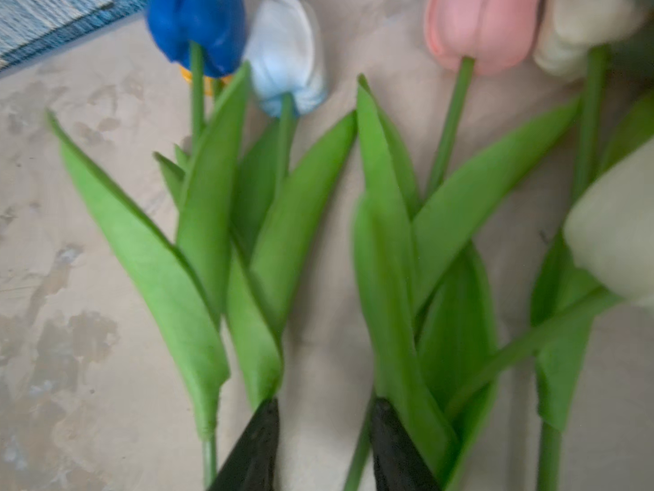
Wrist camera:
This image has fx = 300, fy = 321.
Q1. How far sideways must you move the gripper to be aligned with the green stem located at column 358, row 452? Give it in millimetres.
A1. 13 to the right

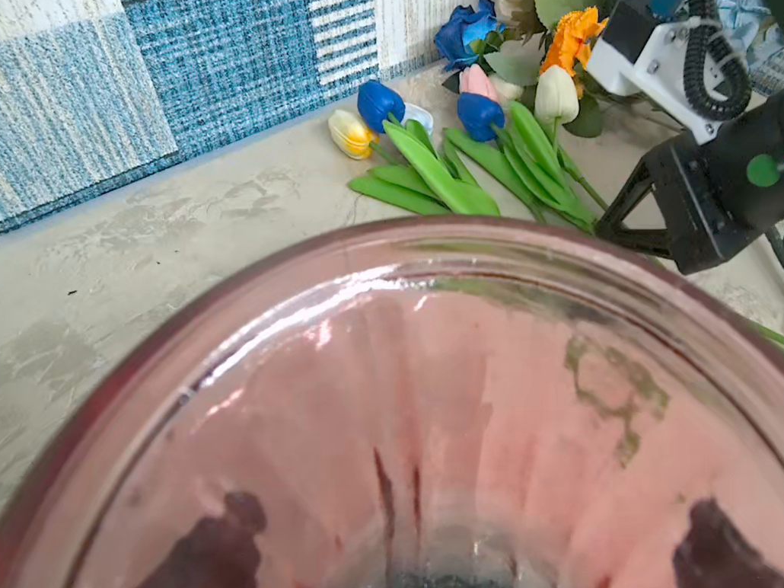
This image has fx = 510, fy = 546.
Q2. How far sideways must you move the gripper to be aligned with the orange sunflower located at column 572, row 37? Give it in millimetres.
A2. 98 to the right

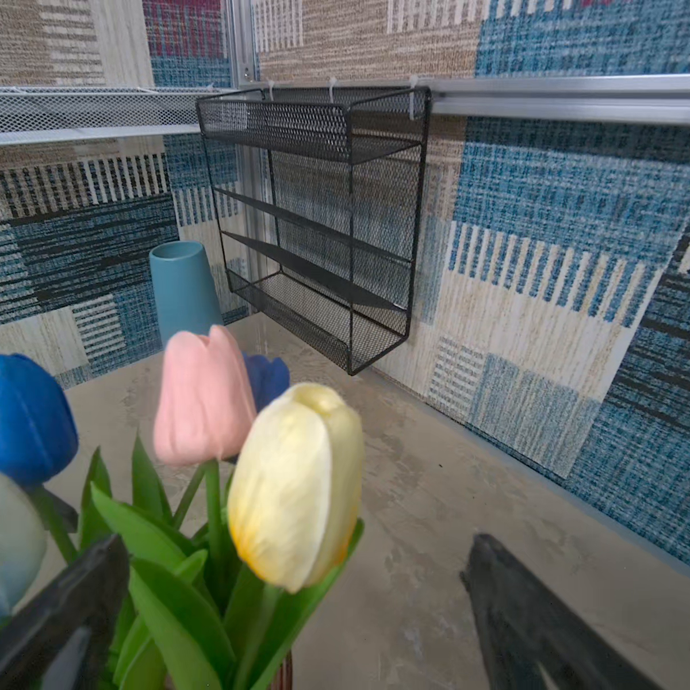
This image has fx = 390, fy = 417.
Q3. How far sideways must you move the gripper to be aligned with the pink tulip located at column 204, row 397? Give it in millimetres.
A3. 27 to the left

